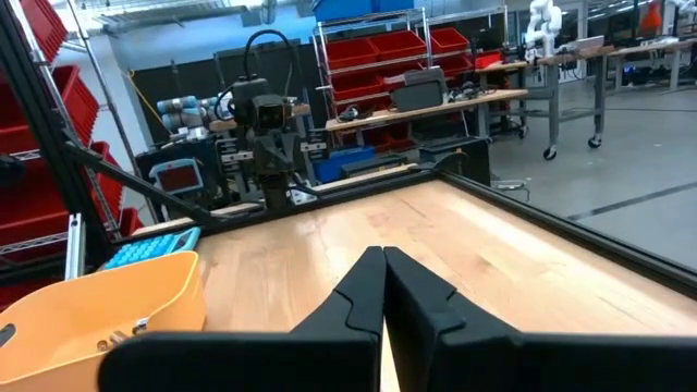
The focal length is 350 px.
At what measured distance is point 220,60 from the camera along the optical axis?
10.023 feet

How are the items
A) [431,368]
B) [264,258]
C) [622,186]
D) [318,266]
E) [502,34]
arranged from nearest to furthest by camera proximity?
[431,368] < [318,266] < [264,258] < [622,186] < [502,34]

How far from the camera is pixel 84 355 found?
0.394m

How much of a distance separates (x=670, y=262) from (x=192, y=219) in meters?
0.699

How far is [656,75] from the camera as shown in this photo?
4.414m

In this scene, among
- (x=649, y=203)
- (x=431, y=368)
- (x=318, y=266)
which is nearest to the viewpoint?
(x=431, y=368)

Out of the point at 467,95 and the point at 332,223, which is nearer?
the point at 332,223

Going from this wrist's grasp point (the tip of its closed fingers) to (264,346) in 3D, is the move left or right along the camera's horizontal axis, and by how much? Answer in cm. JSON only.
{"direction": "left", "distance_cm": 1.9}

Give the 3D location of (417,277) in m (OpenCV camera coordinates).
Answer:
(0.016, 0.018, 0.084)

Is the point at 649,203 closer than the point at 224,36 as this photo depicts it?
Yes

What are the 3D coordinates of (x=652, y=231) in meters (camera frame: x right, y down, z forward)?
(1.505, 0.159, 1.756)

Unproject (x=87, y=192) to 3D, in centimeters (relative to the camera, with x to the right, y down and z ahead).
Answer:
(-46.6, -1.3, 62.1)

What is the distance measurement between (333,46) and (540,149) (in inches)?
83.85

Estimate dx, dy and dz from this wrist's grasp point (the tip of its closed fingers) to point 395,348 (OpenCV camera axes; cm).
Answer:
(0.0, 1.8, -2.2)

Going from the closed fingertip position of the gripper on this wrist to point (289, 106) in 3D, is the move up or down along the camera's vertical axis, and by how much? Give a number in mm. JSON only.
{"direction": "up", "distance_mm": 170}

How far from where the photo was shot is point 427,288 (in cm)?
7.7

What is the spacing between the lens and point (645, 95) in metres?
4.624

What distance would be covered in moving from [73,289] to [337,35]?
3.297 meters

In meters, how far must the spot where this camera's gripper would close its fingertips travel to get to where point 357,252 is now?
0.413

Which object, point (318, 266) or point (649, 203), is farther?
point (649, 203)

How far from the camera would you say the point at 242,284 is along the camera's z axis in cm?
48.8

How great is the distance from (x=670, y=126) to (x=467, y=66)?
1986mm

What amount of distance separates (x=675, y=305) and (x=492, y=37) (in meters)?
3.687

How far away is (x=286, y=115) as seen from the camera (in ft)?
1.898

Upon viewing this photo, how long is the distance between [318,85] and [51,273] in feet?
9.686

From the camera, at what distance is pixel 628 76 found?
463.6cm

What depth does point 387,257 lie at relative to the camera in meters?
0.098
